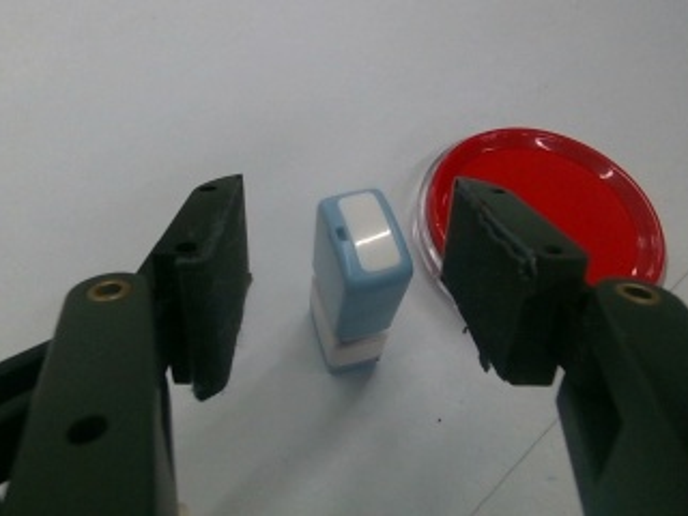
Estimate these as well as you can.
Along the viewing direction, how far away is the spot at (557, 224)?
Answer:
The spot at (557, 224) sits about 15.6 cm away.
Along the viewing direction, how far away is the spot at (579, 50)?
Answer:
The spot at (579, 50) sits about 22.0 cm away.
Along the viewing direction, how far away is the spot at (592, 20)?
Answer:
The spot at (592, 20) sits about 23.1 cm away.
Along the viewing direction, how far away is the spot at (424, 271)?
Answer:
The spot at (424, 271) sits about 15.8 cm away.
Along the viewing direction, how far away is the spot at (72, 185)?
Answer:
The spot at (72, 185) sits about 16.0 cm away.
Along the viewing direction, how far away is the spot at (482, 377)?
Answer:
The spot at (482, 377) sits about 14.2 cm away.
